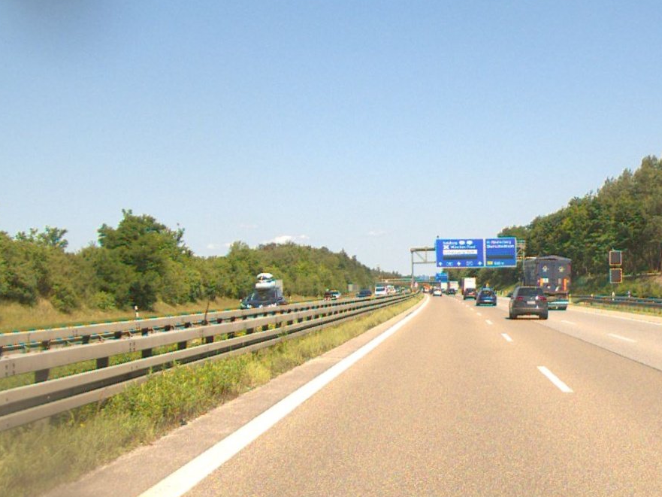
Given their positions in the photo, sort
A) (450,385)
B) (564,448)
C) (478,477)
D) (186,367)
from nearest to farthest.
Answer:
(478,477) < (564,448) < (186,367) < (450,385)

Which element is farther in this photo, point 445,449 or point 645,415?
point 645,415

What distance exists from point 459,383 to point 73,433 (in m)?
8.99

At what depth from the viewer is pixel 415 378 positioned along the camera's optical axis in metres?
19.9

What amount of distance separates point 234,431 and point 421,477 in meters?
3.58

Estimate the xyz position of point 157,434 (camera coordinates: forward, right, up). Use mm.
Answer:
(12437, -1719, -1784)

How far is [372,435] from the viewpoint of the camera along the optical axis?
1238cm

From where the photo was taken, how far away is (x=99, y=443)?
10.5 m

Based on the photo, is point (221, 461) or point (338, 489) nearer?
point (338, 489)

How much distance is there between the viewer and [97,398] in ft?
40.9

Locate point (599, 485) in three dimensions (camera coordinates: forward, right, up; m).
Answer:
(9.18, 2.07, -1.75)

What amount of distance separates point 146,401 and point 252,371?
6047 mm

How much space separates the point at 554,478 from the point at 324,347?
20.0 metres

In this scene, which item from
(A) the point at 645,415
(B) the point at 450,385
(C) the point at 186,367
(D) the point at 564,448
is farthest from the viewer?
(B) the point at 450,385

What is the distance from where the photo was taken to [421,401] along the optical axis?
16.0 m

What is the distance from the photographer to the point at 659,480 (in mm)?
9349

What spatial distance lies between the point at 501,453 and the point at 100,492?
369cm

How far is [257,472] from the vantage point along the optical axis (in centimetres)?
1010

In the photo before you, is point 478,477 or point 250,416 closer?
point 478,477

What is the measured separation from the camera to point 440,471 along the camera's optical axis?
1002cm

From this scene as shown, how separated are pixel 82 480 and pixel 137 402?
3056mm

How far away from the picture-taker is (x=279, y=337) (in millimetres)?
25280

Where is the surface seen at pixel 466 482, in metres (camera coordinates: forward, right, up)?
(9.41, 1.05, -1.74)
